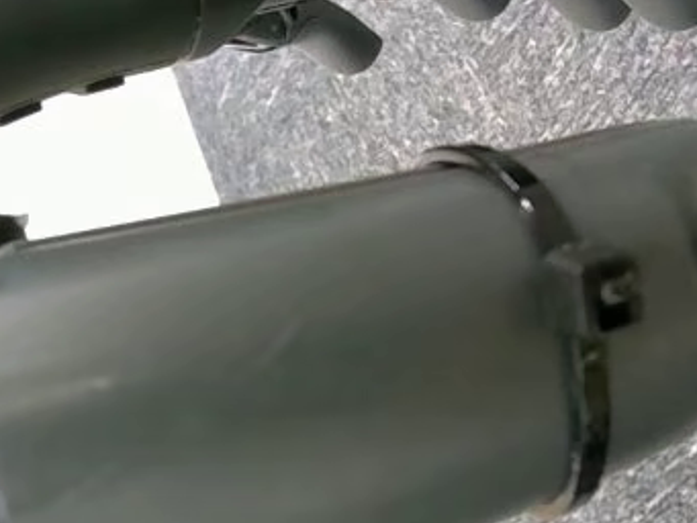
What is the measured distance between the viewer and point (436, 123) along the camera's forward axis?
840mm

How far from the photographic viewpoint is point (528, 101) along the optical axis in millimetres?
735

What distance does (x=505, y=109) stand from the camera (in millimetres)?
758

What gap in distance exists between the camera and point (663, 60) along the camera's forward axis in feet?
2.023

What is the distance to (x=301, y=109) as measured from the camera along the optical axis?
1038 millimetres

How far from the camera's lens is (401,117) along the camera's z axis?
2.899 feet

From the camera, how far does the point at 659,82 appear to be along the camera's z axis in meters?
0.620

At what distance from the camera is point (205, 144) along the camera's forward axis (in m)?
1.249
